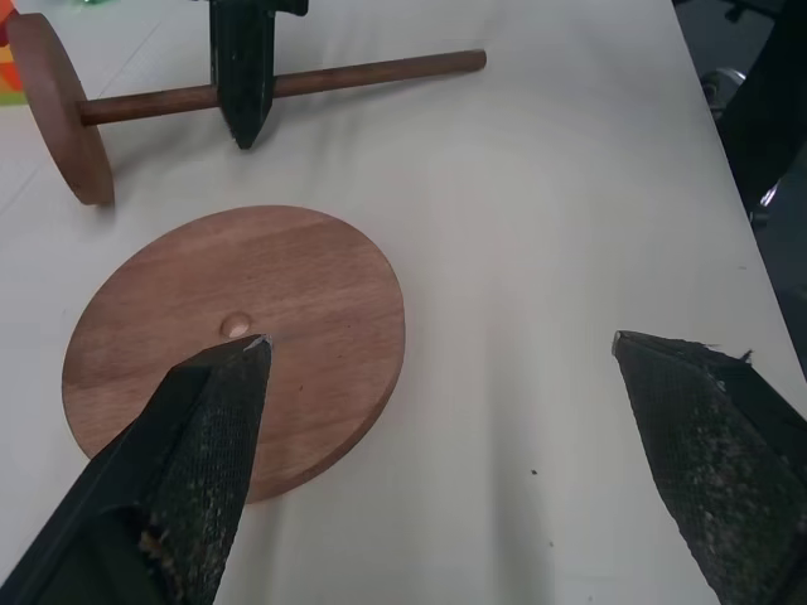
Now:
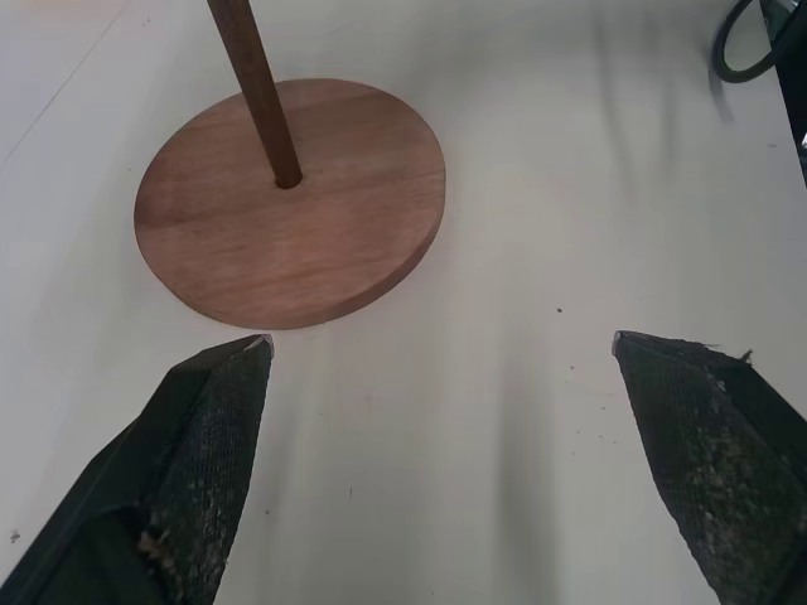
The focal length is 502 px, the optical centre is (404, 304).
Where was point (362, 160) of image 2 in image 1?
[315, 300]
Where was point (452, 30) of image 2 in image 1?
[410, 144]
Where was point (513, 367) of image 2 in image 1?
[490, 549]
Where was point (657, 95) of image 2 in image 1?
[625, 209]
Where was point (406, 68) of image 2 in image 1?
[364, 187]
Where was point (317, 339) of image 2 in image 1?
[265, 520]
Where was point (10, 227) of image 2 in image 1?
out of view
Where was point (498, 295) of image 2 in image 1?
[469, 455]
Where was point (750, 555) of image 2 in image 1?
on the gripper
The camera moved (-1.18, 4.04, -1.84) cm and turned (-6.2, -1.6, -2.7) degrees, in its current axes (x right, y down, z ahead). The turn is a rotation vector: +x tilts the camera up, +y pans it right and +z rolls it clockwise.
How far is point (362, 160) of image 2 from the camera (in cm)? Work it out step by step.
Same point in image 1: (315, 300)
Lens distortion: small
With the camera's turn undone = (315, 300) rotated by (6.2, 1.6, 2.7) degrees = (330, 242)
Disparity in y = 242 - 160 = 82 px
Pixels from centre = 242 - 304 = -62 px
Depth = (focal length * move down - pixels from centre * move ahead) / disparity = (502 * 4.04 - (-62) * (-1.84)) / 82 = (2028.08 - 114.08) / 82 = 1914 / 82 = 23.3 cm
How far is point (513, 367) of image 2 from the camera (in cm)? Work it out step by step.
Same point in image 1: (490, 549)
Lens distortion: small
With the camera's turn undone = (490, 549) rotated by (6.2, 1.6, 2.7) degrees = (490, 490)
Disparity in y = 490 - 367 = 123 px
Pixels from centre = 490 - 304 = 186 px
Depth = (focal length * move down - pixels from centre * move ahead) / disparity = (502 * 4.04 - 186 * (-1.84)) / 123 = (2028.08 - (-342.24)) / 123 = 2370.32 / 123 = 19.3 cm
